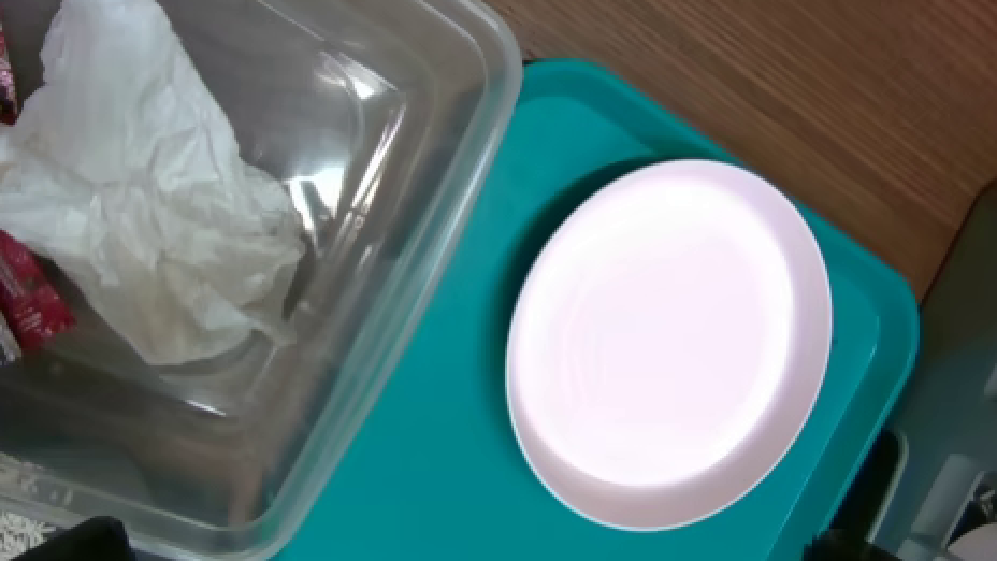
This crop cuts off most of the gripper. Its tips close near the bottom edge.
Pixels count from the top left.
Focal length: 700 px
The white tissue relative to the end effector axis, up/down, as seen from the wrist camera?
Up 0.006 metres.
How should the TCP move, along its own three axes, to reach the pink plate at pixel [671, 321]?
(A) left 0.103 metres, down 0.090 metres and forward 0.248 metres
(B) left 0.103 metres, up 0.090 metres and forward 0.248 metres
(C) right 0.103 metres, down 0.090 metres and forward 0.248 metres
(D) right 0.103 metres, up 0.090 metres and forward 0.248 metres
(C)
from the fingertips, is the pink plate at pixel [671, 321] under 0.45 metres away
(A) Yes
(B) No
(A)
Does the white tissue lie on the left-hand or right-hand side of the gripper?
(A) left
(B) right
(A)
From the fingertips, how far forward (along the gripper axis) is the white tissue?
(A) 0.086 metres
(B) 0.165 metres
(B)
